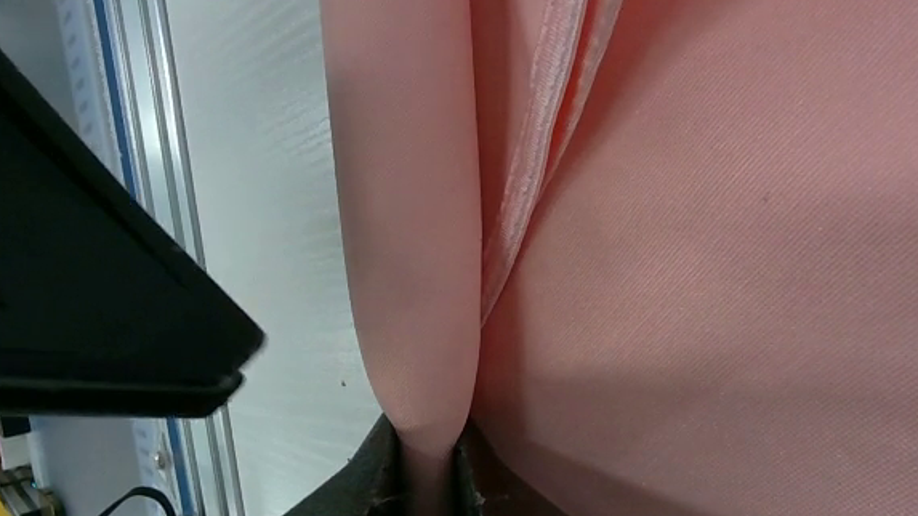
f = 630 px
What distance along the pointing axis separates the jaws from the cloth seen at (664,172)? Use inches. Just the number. 0.3
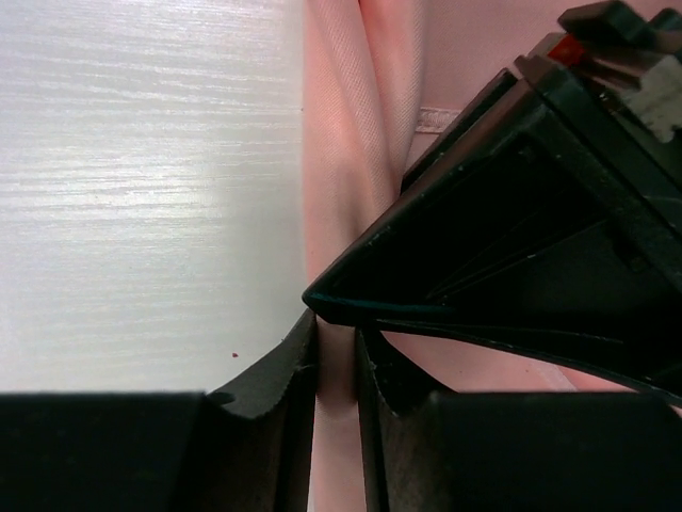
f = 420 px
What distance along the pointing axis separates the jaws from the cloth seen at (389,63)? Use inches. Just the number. 1.5
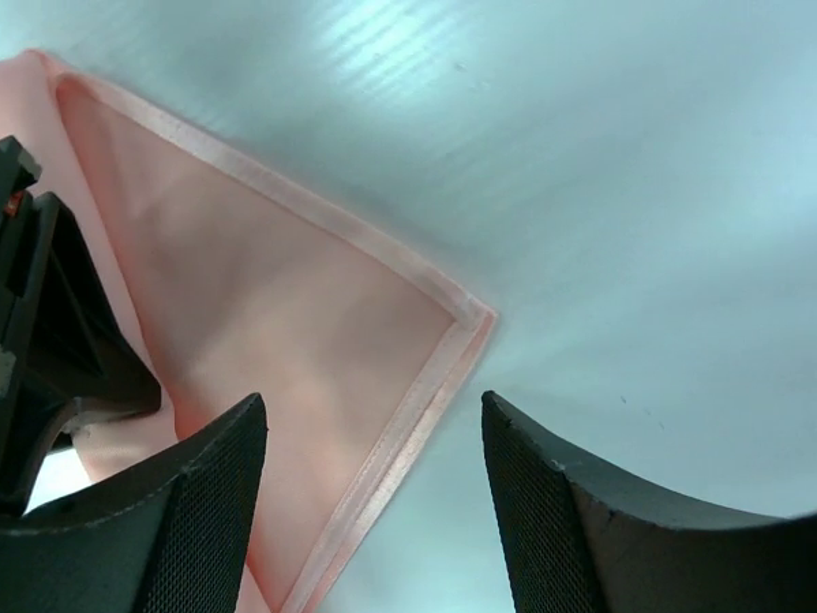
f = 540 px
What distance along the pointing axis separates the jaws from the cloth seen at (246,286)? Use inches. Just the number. 2.0
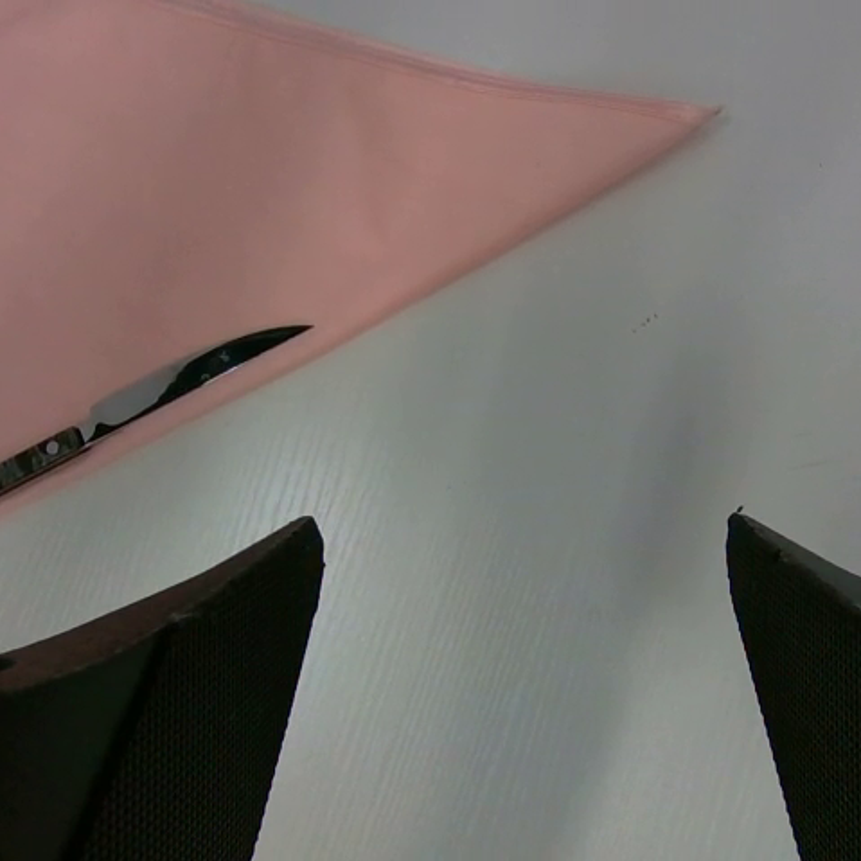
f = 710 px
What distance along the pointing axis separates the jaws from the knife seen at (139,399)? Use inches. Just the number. 5.8
